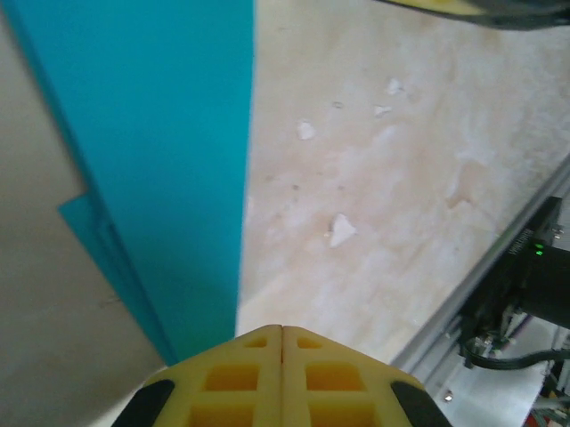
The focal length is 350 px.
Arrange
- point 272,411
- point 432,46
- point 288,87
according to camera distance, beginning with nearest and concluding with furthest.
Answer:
point 272,411 → point 288,87 → point 432,46

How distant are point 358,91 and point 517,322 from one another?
35.0 cm

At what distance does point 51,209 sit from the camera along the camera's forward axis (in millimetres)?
67

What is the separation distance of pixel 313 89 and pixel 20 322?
92mm

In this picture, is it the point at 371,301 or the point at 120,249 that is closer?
the point at 120,249

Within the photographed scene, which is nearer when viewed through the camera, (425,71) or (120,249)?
(120,249)

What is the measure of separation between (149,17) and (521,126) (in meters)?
0.263

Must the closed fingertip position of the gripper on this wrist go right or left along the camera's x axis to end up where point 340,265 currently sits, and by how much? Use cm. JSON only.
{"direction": "right", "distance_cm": 2.3}

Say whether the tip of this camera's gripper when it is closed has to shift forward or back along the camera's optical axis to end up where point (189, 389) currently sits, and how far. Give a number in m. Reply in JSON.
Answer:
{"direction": "back", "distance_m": 0.033}

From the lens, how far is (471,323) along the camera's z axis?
25.4cm

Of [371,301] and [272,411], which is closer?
[272,411]

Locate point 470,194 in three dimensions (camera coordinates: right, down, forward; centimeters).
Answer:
(11.4, -1.3, 20.6)

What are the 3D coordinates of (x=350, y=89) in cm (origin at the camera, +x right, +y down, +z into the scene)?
(2.3, -4.2, 11.5)

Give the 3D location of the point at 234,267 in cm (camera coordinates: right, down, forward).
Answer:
(-1.2, 1.4, 9.7)

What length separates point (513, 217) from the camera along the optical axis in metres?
0.280

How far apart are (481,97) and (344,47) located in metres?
0.115

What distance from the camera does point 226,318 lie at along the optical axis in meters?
0.101

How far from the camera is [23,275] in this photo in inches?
2.64

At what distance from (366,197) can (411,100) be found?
1.72 inches

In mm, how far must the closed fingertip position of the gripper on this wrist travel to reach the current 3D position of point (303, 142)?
59

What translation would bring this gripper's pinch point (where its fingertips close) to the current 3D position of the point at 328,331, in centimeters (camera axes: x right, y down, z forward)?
(1.9, 1.2, 4.9)

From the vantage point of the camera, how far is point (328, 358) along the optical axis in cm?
7.2

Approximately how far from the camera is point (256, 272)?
4.25 inches

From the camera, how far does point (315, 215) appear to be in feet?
0.391

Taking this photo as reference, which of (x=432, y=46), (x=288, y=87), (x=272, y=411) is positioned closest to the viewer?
(x=272, y=411)

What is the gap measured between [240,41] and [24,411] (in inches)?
3.48

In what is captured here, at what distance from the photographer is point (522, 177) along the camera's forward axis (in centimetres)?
26.9
